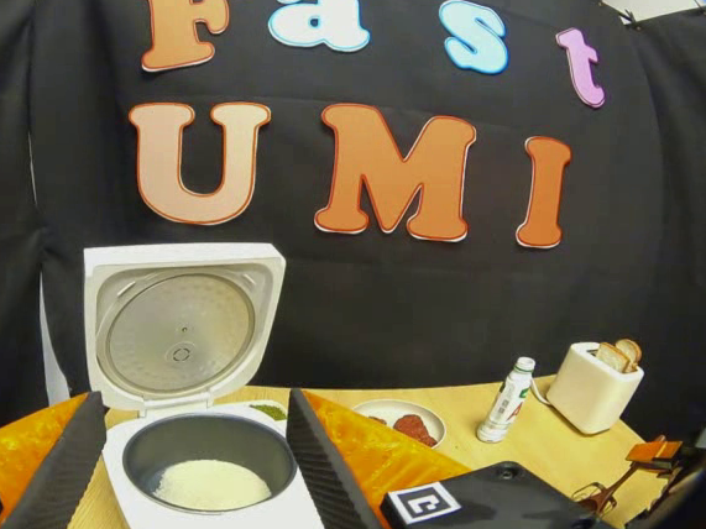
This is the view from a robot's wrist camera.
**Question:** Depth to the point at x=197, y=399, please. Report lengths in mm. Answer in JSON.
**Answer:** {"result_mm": 475}

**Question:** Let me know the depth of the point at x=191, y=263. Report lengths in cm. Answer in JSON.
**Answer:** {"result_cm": 37.0}

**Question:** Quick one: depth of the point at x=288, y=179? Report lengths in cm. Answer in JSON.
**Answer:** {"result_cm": 79.6}

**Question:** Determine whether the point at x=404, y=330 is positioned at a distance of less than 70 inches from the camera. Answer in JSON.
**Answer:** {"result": true}

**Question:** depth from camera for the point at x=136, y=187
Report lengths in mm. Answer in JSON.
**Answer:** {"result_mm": 774}

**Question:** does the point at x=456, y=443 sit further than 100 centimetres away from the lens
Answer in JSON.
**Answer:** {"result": false}

